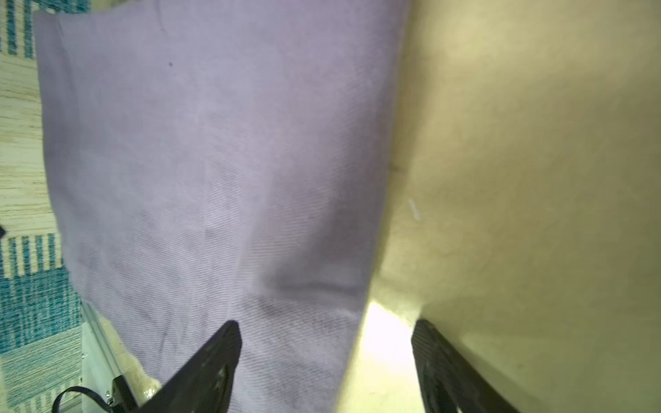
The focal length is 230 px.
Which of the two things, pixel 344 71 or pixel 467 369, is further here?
pixel 344 71

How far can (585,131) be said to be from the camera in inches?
2.64

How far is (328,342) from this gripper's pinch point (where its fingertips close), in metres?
0.026

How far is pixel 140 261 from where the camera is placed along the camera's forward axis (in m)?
0.177

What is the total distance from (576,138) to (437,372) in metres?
0.079

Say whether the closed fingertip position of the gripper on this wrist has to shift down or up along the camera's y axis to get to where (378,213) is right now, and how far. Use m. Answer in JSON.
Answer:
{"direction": "up", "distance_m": 0.046}

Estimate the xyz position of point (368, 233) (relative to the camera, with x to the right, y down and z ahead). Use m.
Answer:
(0.019, 0.013, 0.104)

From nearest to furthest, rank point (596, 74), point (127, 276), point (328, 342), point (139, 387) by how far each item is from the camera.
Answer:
point (596, 74) → point (328, 342) → point (127, 276) → point (139, 387)

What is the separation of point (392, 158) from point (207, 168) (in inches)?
3.99

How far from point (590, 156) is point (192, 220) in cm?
17.6

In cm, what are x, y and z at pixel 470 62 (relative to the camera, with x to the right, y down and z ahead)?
(4.9, -4.5, 8.0)

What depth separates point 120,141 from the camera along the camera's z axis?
0.182 meters

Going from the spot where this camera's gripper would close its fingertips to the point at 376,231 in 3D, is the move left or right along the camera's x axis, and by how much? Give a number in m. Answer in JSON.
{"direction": "right", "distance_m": 0.023}

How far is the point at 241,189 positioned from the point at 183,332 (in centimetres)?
11.2

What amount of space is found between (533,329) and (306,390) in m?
0.105

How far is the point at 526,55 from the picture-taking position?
0.238 ft

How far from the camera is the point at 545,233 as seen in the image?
0.074 meters

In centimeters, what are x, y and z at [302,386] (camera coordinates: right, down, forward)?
(-1.3, 9.0, 12.2)

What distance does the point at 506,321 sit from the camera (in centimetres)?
8.1

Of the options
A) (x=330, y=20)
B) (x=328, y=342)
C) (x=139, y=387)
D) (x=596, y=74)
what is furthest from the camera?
(x=139, y=387)

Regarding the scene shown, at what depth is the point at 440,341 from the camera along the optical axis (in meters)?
0.079

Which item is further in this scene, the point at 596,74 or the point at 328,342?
the point at 328,342

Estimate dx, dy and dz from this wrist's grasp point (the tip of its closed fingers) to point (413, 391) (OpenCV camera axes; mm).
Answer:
(39, 26, 7)

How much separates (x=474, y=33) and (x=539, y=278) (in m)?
0.079

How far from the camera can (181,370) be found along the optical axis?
6.8cm

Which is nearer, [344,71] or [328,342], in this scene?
[344,71]

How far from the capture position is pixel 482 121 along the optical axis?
8.0cm
